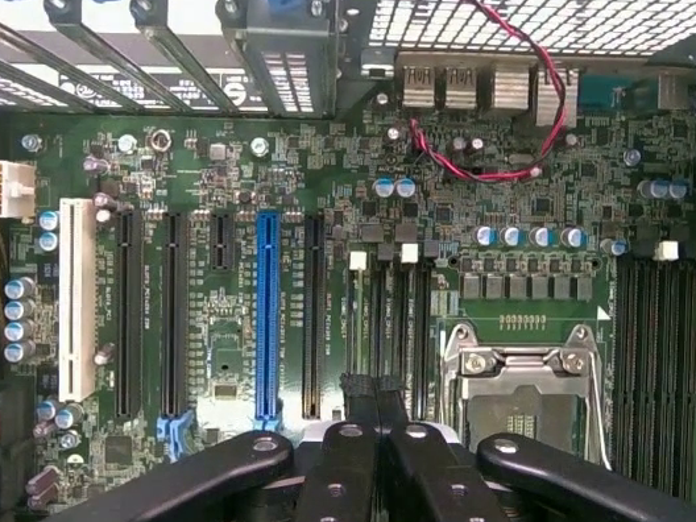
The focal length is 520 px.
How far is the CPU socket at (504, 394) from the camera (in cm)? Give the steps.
Physical span ~ 7.4 cm
Edge pixels: (442, 393), (603, 396)
Span in pixels = sqrt((603 - 442)**2 + (396 - 393)**2) = 161 px
Distance from the camera = focal length * physical span / span in pixels = 520 * 7.4 / 161 = 23.9 cm
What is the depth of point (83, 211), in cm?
21.7
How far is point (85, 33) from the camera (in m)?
0.13
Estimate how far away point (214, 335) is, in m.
0.23
